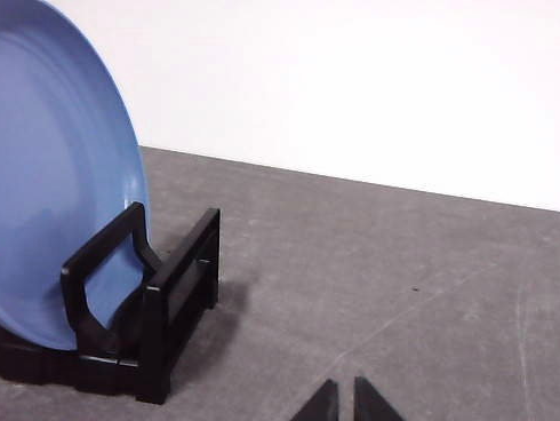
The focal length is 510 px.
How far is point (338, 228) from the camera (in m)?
0.570
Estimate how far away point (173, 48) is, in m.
0.670
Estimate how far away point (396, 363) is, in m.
0.370
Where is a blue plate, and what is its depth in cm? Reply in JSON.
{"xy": [54, 151], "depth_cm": 32.8}
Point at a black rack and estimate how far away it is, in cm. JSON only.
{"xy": [127, 357], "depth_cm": 30.1}
